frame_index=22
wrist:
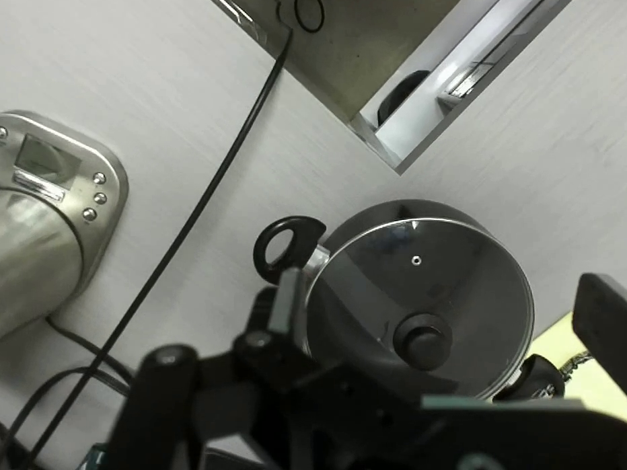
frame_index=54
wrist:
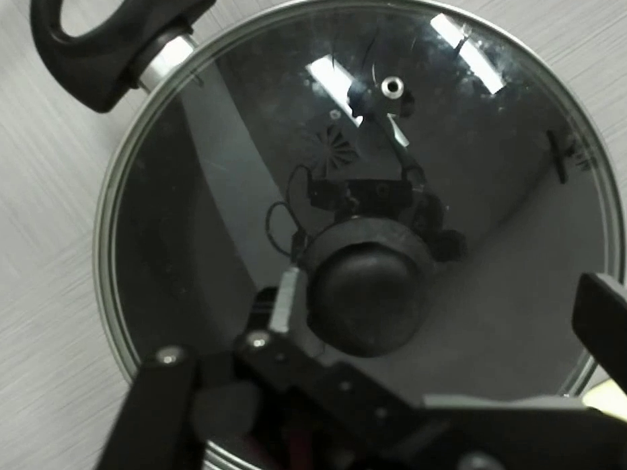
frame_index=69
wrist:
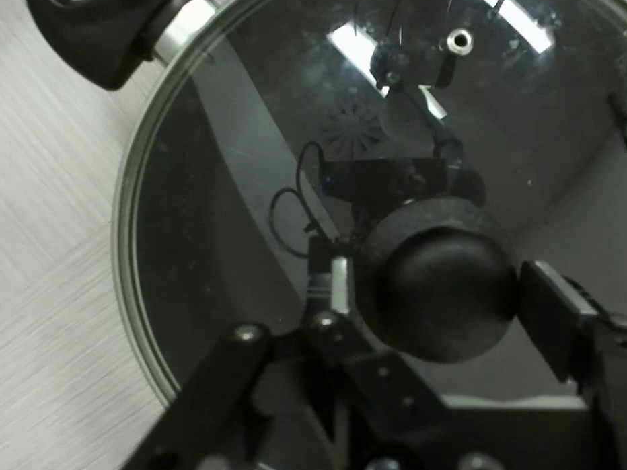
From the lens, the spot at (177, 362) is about 226 mm away.
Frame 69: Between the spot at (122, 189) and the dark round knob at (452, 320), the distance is 145 mm.
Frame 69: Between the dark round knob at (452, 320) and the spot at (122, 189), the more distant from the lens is the spot at (122, 189).
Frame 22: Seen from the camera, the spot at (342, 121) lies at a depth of 571 mm.
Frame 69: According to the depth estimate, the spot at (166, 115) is 206 mm from the camera.
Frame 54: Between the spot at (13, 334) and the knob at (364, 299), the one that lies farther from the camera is the spot at (13, 334).
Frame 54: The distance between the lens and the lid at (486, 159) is 220 mm.
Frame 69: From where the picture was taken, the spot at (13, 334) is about 353 mm away.
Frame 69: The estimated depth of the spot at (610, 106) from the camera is 183 mm.
